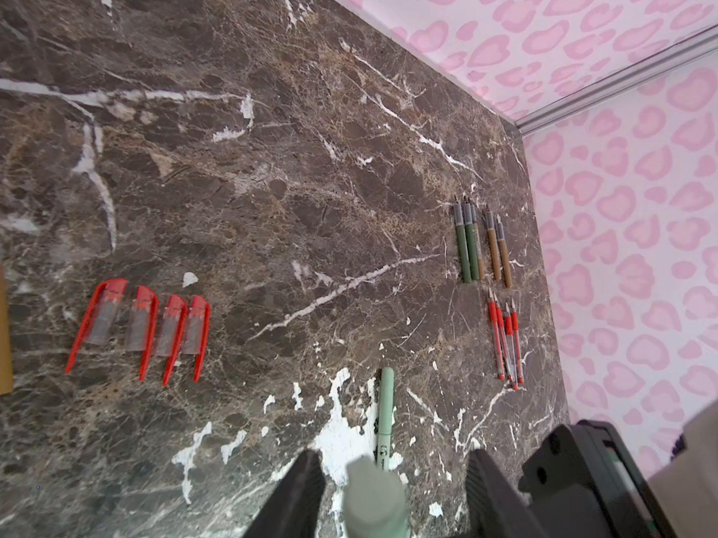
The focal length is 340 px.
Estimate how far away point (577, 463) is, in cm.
13.5
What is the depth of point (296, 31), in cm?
33.6
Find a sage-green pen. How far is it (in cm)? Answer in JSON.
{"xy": [457, 208], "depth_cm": 51.1}
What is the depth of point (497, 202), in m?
0.640
